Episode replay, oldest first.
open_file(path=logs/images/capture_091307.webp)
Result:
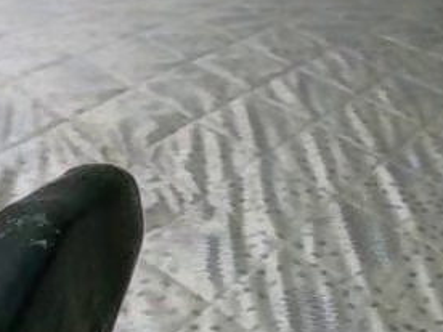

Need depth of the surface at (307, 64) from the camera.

approximately 0.840m

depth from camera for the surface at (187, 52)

approximately 0.837m

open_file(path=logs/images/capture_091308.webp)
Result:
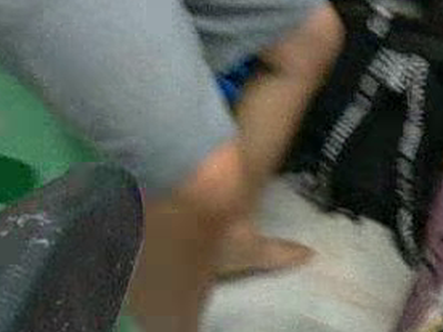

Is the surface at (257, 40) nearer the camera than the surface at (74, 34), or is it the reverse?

the surface at (74, 34)

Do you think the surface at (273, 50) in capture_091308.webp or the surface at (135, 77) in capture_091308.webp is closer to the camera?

the surface at (135, 77) in capture_091308.webp

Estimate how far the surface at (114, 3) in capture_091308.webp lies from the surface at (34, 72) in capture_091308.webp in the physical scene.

approximately 0.102m

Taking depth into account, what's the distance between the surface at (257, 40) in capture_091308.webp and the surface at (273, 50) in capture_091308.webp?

approximately 0.029m

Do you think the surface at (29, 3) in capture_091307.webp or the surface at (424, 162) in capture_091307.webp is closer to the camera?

the surface at (424, 162) in capture_091307.webp

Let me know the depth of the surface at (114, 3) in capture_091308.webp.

approximately 0.660m

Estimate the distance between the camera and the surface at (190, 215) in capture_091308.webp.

approximately 0.667m

